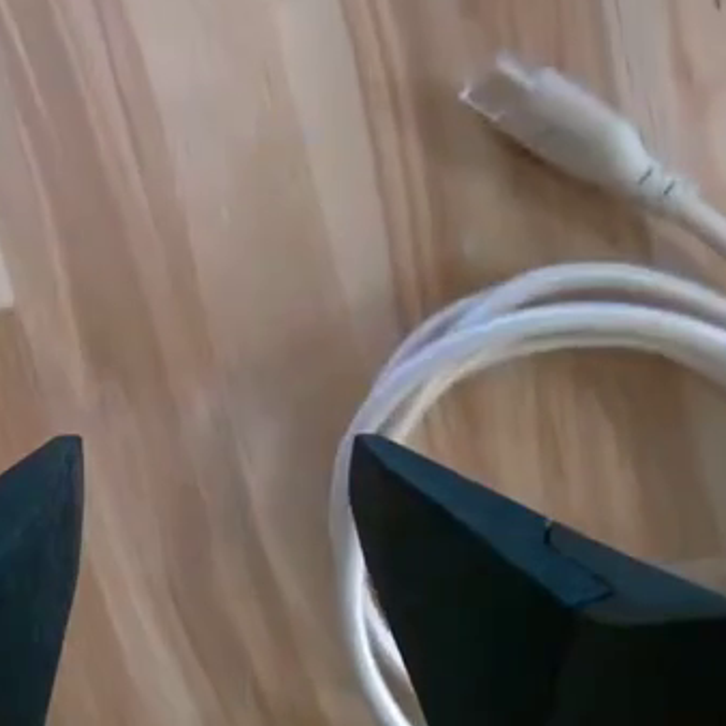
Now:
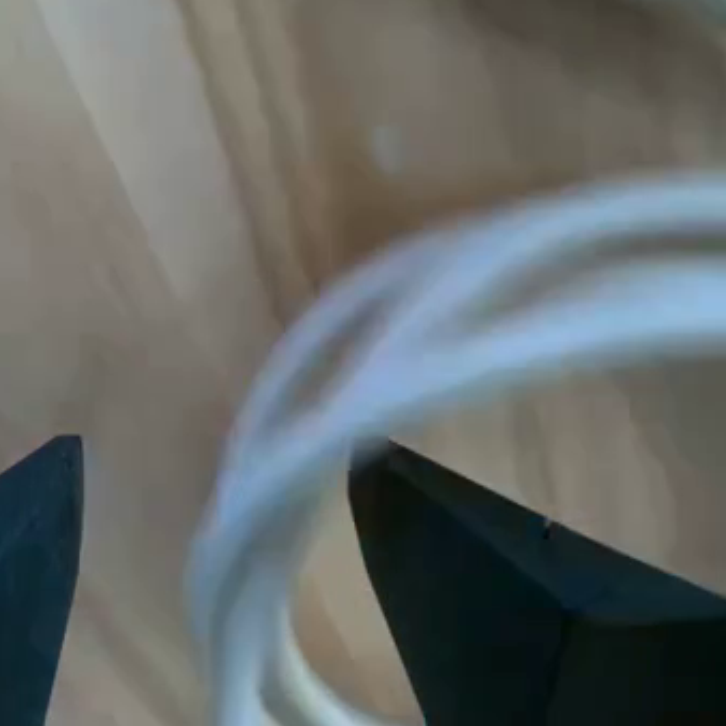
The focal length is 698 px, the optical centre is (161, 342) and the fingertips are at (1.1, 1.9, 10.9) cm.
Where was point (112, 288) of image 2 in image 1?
[311, 291]
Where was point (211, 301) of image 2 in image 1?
[364, 309]
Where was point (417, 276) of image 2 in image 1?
[466, 308]
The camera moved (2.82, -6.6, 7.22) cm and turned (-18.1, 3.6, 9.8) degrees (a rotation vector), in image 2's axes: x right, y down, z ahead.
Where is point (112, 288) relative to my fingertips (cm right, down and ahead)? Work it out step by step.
Same point in image 1: (311, 291)
Lens distortion: small
Corrected for the turn = (311, 291) rotated by (18.1, -3.6, -9.8) degrees = (245, 35)
Parallax in y = 35 - 288 = -253 px
Pixels from centre = 35 - 342 = -307 px
Depth = (focal length * move down - pixels from centre * move ahead) / parallax = (698 * (-6.6) - (-307) * 7.22) / (-253) = (-4606.8 - (-2216.54)) / (-253) = -2390.26 / (-253) = 9.4 cm
Right of the camera = (x - centre x) * depth / focal length = (112 - 161) * 9.4 / 698 = -0.7 cm
Down from the camera = (y - centre y) * depth / focal length = (288 - 342) * 9.4 / 698 = -0.7 cm
Offset = (right, down, depth) - fingertips = (-0.7, -0.7, 9.4) - (1.1, 1.9, 10.9) = (-1.8, -2.6, -1.5) cm
Between the fingers? no
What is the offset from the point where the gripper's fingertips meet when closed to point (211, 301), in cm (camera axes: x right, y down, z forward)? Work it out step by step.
Same point in image 1: (364, 309)
Lens distortion: small
Corrected for the turn = (364, 309) rotated by (18.1, -3.6, -9.8) degrees = (302, 47)
Parallax in y = 47 - 301 = -254 px
Pixels from centre = 47 - 342 = -295 px
Depth = (focal length * move down - pixels from centre * move ahead) / parallax = (698 * (-6.6) - (-295) * 7.22) / (-254) = (-4606.8 - (-2129.9)) / (-254) = -2476.9 / (-254) = 9.8 cm
Right of the camera = (x - centre x) * depth / focal length = (211 - 161) * 9.8 / 698 = 0.7 cm
Down from the camera = (y - centre y) * depth / focal length = (301 - 342) * 9.8 / 698 = -0.6 cm
Offset = (right, down, depth) - fingertips = (0.7, -0.6, 9.8) - (1.1, 1.9, 10.9) = (-0.4, -2.5, -1.1) cm
Between the fingers? no
